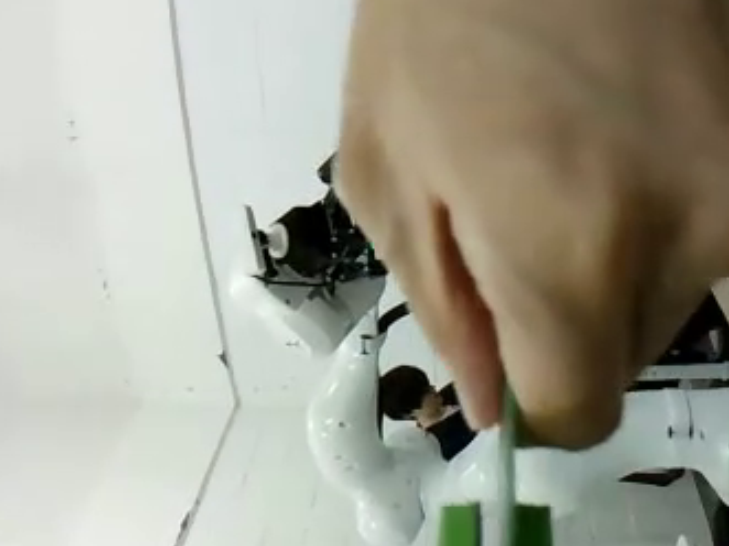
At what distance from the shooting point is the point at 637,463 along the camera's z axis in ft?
3.23

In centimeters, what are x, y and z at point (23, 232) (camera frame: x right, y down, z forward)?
(-167.8, -21.8, 362.8)

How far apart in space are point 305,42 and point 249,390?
1.80 meters

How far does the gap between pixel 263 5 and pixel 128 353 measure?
1.90 m

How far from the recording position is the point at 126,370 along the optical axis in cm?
398.8

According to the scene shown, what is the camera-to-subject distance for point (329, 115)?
321.2 centimetres

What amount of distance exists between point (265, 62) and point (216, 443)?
1.85 m

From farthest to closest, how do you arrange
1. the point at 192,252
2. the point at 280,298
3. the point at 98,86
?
the point at 192,252 → the point at 98,86 → the point at 280,298

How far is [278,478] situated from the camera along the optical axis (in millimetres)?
3582

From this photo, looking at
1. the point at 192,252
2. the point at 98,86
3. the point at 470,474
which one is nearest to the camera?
the point at 470,474

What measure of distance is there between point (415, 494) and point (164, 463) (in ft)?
9.11

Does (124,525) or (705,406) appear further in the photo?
(124,525)

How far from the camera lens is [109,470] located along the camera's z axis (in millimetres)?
3667

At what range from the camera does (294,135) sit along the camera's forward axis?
327.1cm

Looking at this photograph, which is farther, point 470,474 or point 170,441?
point 170,441

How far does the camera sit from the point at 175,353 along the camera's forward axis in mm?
3902

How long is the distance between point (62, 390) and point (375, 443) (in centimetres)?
339.0

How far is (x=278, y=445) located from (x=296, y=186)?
4.209 ft

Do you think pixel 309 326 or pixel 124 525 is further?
pixel 124 525

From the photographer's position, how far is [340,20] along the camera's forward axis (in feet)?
9.89

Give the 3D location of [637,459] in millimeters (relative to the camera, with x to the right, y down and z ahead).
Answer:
(360, 247, 982)

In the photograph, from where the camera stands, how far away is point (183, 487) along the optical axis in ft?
11.63

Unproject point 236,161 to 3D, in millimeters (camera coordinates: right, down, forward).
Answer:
(-555, -479, 3356)
